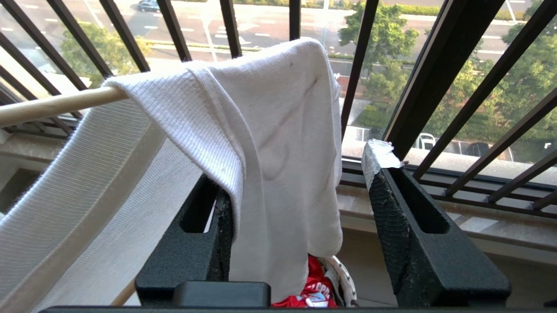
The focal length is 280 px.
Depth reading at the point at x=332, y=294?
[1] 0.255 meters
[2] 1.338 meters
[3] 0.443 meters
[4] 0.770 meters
4
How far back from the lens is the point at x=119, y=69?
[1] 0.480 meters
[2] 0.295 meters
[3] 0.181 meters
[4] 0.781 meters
4
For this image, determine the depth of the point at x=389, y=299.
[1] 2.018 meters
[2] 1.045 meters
2
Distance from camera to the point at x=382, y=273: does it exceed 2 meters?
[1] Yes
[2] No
2
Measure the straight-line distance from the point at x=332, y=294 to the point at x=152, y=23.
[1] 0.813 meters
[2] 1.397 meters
1
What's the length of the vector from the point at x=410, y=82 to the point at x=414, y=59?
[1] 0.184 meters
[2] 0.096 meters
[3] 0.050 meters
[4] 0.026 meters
3
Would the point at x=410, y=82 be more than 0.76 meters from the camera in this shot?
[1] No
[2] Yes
1
